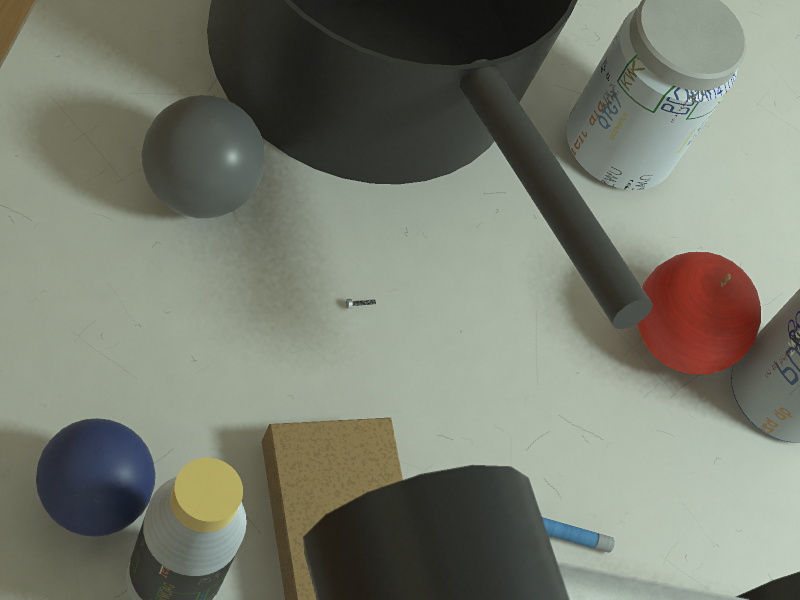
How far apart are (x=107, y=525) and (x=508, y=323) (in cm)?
27.0

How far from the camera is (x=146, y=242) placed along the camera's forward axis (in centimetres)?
91.1

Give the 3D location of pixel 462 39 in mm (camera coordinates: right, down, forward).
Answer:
(39, -162, 1036)

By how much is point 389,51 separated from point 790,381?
12.31 inches

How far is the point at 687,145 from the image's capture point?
3.231 ft

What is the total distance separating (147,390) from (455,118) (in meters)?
0.23

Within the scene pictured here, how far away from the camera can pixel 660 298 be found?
921 mm

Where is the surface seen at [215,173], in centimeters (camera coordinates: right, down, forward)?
(-9.7, -6.7, 87.8)

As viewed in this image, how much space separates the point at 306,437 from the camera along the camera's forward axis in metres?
0.85

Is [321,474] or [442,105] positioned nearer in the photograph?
[321,474]

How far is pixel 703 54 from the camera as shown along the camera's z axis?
92.5 cm

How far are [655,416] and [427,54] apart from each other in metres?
0.26

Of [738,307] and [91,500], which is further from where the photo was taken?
[738,307]

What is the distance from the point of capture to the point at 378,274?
3.083 feet

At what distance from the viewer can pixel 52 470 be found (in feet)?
2.57

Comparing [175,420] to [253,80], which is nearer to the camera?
[175,420]

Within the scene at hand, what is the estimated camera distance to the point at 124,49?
971 mm

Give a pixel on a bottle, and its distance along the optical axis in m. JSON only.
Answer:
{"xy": [189, 534], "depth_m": 0.732}
